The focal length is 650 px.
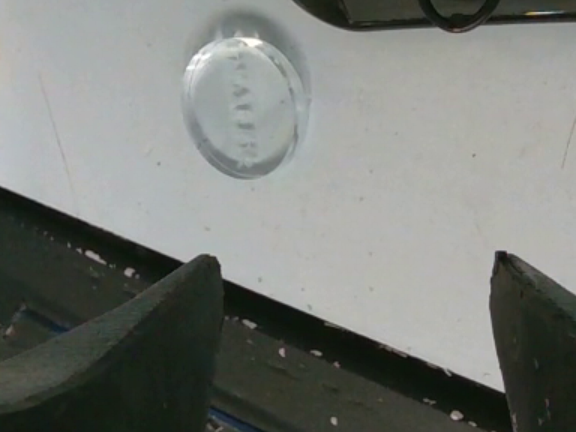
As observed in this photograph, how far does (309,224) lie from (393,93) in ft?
0.226

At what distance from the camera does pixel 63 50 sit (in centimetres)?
32.1

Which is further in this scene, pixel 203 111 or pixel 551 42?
pixel 203 111

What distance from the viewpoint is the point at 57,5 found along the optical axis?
0.314m

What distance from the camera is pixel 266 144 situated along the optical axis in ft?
0.870

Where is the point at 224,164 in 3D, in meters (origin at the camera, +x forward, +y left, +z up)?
(0.280, 0.026, 0.022)

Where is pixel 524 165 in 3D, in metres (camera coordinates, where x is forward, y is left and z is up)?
(0.211, -0.080, 0.017)

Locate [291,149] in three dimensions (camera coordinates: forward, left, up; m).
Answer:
(0.260, -0.002, 0.027)

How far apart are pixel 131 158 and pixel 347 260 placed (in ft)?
0.400

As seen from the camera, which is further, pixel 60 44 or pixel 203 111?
pixel 60 44

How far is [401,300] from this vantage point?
25.7 cm

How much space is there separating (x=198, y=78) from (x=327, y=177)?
6.9 cm

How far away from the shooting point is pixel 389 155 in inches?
9.40

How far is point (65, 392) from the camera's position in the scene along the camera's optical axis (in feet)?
0.253

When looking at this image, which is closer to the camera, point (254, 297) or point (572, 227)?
point (572, 227)

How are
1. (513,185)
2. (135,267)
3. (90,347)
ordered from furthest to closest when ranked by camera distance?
(135,267)
(513,185)
(90,347)

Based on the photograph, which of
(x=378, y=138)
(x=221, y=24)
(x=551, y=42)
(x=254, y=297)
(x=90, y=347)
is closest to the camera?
(x=90, y=347)

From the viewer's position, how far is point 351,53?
0.234 meters

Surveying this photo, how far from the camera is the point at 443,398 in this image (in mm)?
259

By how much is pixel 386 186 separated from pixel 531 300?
136 millimetres

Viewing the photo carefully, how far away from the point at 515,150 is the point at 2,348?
0.358 m

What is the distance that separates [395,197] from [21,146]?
0.730ft

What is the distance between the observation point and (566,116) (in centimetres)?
19.8
